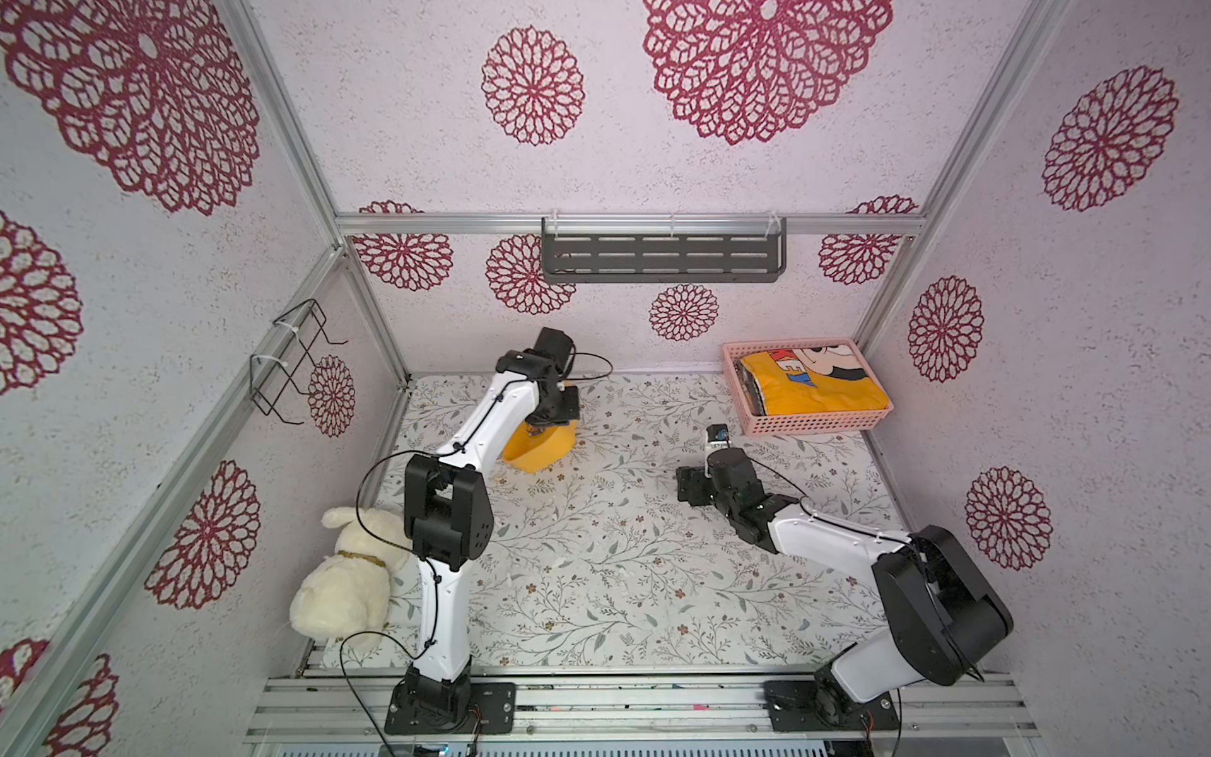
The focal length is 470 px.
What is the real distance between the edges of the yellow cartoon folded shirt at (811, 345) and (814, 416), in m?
0.216
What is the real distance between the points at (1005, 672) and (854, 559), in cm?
54.6
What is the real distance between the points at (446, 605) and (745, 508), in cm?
44.5
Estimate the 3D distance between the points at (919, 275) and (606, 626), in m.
0.981
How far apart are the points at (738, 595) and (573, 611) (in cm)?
30.7
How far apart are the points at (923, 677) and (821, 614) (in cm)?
36.3
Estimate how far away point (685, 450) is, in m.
1.094
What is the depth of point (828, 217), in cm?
95.5
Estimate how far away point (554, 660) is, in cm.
80.8
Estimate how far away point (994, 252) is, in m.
0.817
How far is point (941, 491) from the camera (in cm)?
94.7
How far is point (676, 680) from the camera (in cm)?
79.3
